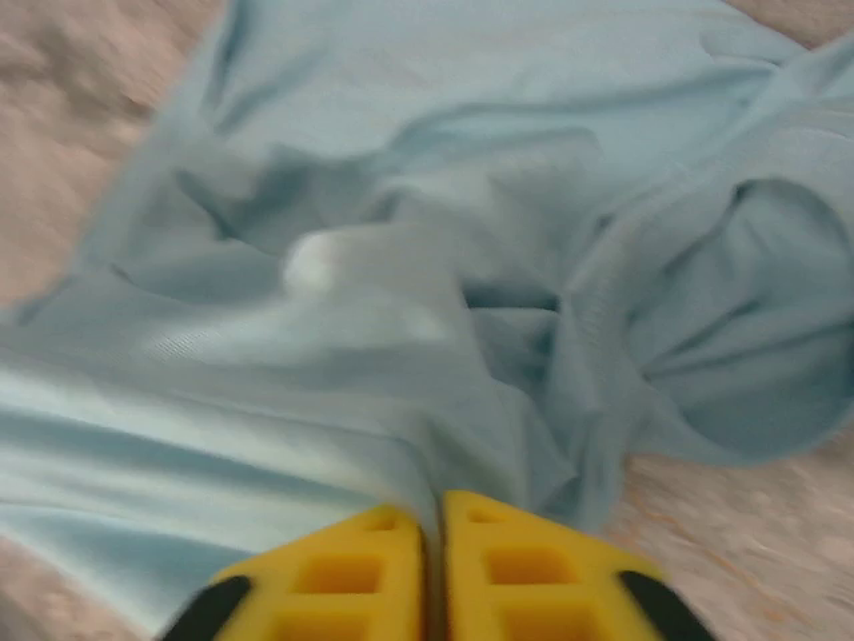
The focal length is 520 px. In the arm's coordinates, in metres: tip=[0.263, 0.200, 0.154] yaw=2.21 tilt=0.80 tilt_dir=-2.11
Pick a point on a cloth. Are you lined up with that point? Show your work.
Cloth: pixel (570, 253)
Going straight down, the gripper lands at: (540, 495)
Offset right in the image ≈ 0.017 m
Offset up in the image ≈ 0.097 m
Image right, in the arm's axes = (cos(yaw), sin(yaw)) = (cos(2.21), sin(2.21)) = (-0.597, 0.803)
Image up, in the arm's axes = (-sin(yaw), cos(yaw)) = (-0.803, -0.597)
Move = offset right × image right + offset up × image up = 0.017 × (-0.597, 0.803) + 0.097 × (-0.803, -0.597) = (-0.088, -0.044) m
New position = tip + move = (0.263, 0.200) + (-0.088, -0.044) = (0.175, 0.156) m
Length of the move = √((-0.088)² + (-0.044)²) = 0.098 m
Lined up (within 0.02 m)? 0.098 ≥ 0.02, so no
